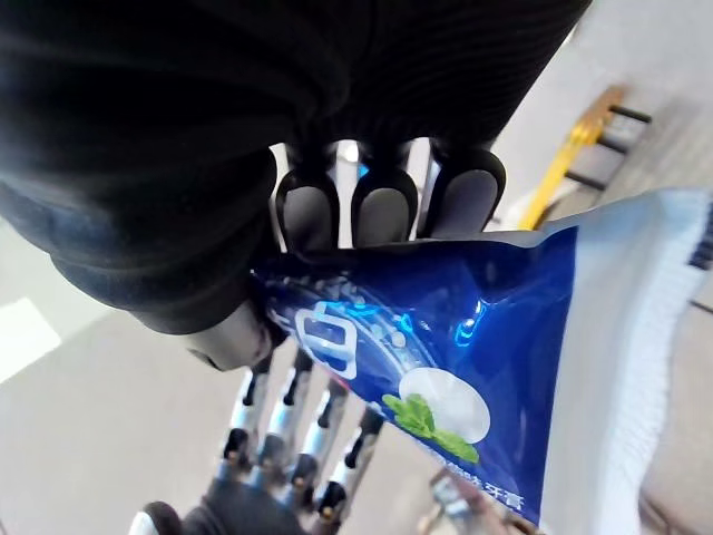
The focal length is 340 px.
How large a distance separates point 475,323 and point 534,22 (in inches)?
2.36

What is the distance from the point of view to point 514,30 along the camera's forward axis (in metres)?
0.064

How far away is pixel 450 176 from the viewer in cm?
9.1

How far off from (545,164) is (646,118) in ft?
0.311

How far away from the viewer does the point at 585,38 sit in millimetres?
300

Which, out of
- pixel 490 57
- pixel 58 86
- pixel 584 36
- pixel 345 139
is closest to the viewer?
pixel 58 86

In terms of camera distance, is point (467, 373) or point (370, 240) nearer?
point (467, 373)

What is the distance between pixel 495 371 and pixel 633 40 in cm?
37.5

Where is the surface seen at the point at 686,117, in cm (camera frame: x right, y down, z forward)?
(28.9, -13.8, 28.4)

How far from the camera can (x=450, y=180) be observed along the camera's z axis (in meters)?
0.091

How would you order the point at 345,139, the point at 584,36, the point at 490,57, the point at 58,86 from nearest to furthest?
the point at 58,86 < the point at 490,57 < the point at 345,139 < the point at 584,36

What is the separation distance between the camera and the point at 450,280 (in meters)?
0.064

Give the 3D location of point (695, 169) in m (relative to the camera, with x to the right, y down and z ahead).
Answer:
(0.312, -0.098, 0.300)

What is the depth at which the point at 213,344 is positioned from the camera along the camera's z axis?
0.294 feet

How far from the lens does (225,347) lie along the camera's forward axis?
0.303 feet

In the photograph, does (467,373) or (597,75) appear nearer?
(467,373)

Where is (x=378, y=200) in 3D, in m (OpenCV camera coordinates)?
(0.008, -0.023, 0.097)

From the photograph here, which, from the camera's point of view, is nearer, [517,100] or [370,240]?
[517,100]

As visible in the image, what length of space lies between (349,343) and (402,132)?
0.053 m

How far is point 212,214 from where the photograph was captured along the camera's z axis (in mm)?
60

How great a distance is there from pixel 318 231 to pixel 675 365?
537mm

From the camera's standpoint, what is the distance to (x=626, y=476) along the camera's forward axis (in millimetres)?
51

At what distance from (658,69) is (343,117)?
1.174 feet
